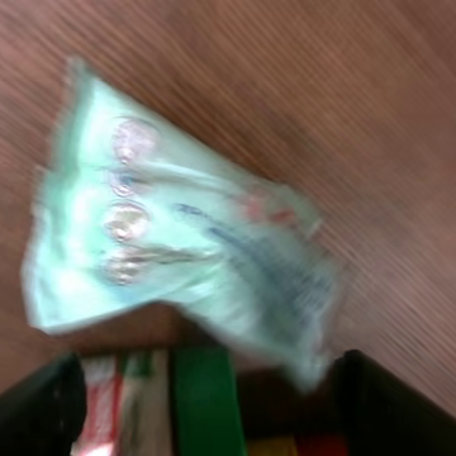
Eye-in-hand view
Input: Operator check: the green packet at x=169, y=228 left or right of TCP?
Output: left
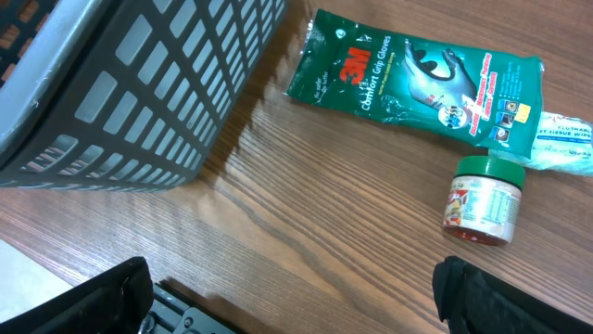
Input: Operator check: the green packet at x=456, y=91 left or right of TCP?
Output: right
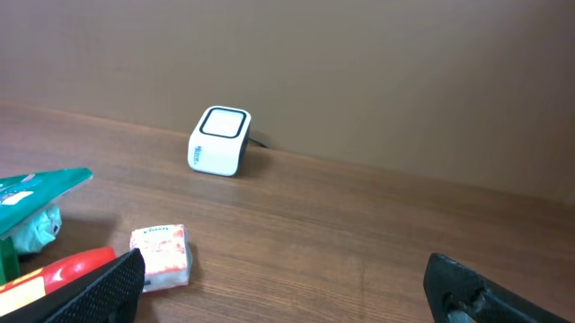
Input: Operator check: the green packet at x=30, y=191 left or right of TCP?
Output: left
